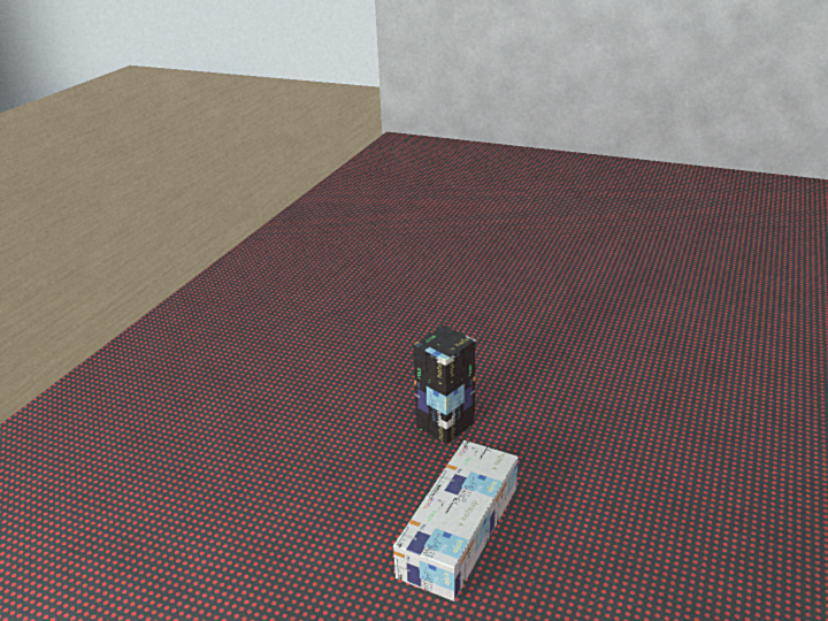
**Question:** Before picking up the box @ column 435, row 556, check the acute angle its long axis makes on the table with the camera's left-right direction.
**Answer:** 63°

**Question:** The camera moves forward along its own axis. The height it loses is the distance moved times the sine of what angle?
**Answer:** 32°

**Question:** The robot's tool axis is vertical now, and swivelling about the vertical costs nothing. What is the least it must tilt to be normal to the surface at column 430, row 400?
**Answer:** 90°

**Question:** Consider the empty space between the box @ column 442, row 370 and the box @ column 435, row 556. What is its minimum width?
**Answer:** 5.1 centimetres

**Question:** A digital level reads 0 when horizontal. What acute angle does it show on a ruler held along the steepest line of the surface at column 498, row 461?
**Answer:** 0°

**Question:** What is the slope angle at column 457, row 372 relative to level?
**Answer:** 90°

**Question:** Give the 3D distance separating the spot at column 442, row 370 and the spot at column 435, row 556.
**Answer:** 22.8 centimetres

